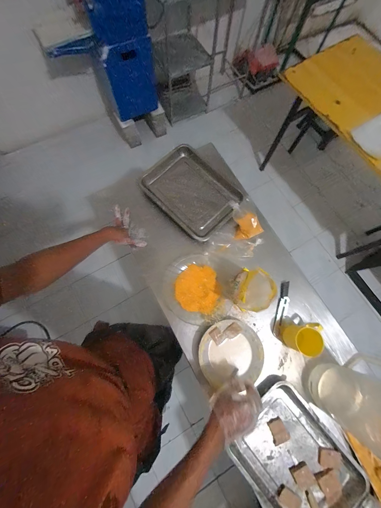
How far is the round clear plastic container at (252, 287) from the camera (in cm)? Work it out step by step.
Opposite edges: (234, 291), (277, 291)
Physical size ≈ 13.1 cm
Size in the image = 277 - 234 = 43 px
Focal length ≈ 200 px
Distance from the camera = focal length × physical size / size in the image = 200 × 13.1 / 43 = 60.9 cm
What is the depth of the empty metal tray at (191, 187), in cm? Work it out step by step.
Opposite edges: (158, 161), (225, 223)
Physical size ≈ 34.6 cm
Size in the image = √((225 - 158)² + (223 - 161)²) = 91 px
Distance from the camera = focal length × physical size / size in the image = 200 × 34.6 / 91 = 76.0 cm
